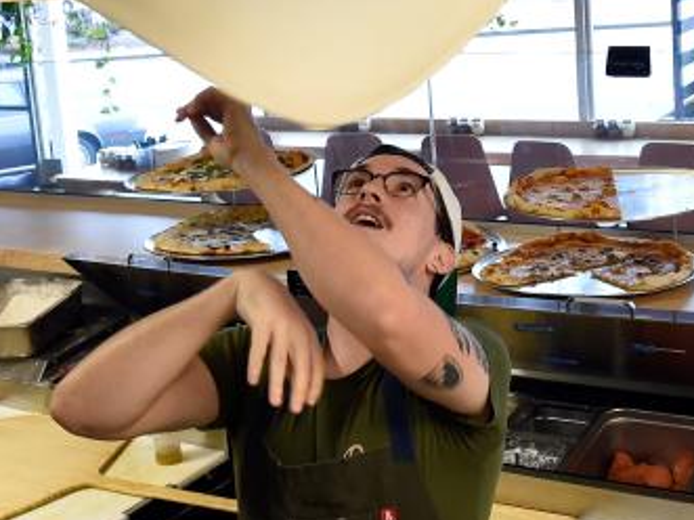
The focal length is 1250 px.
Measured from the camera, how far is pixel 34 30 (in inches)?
161

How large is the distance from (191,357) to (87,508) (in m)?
1.50

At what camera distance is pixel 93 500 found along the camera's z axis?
2.95 metres

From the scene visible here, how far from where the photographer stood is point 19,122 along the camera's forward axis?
4331 mm

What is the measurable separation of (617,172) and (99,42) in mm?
1685

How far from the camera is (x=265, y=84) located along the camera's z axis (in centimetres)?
61

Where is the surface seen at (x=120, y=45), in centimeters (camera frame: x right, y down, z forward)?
(-59, -57, 337)

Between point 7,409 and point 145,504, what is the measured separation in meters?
0.87

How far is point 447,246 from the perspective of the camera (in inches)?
58.3

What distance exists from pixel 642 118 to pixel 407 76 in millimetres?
2285

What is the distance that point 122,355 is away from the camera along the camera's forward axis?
1.51 meters

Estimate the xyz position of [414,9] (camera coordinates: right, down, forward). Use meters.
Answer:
(0.03, -0.12, 0.62)

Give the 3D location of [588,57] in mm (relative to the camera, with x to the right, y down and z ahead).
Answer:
(565, -474, 2871)

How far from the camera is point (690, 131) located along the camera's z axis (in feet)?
9.04

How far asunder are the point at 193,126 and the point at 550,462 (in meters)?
1.62

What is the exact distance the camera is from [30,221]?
407 centimetres

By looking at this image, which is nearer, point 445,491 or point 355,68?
point 355,68

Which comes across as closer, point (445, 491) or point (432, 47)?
point (432, 47)

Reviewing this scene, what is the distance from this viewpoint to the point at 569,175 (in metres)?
2.97

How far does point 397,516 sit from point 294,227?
513 mm
